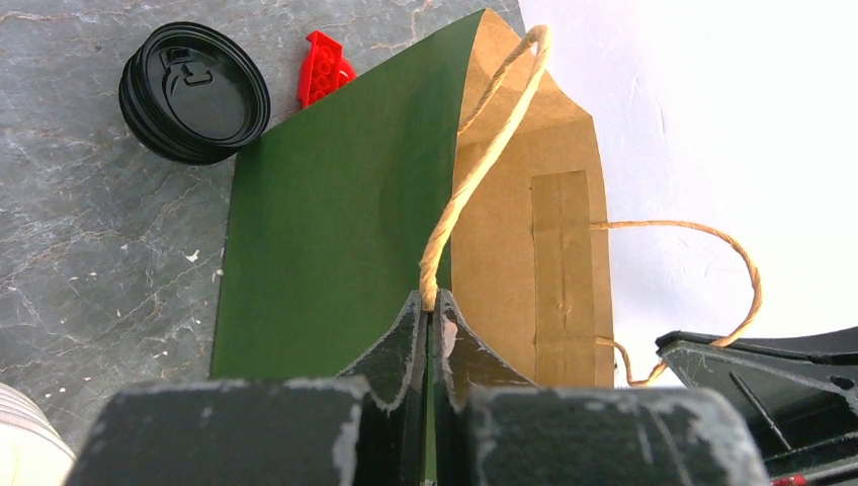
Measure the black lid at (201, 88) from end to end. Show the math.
True size ≈ 10.2 cm
Edges: (145, 145), (240, 50)
Apparent size = sqrt((240 - 145)^2 + (145 - 50)^2) = 134 px
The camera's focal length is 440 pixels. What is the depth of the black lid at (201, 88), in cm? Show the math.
Depth = focal length * true size / apparent size = 440 * 10.2 / 134 = 33.5 cm
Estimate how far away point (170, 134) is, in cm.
30.6
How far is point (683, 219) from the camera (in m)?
0.69
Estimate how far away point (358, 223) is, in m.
0.22
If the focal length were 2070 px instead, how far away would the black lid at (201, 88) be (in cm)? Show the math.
Depth = focal length * true size / apparent size = 2070 * 10.2 / 134 = 157.6 cm
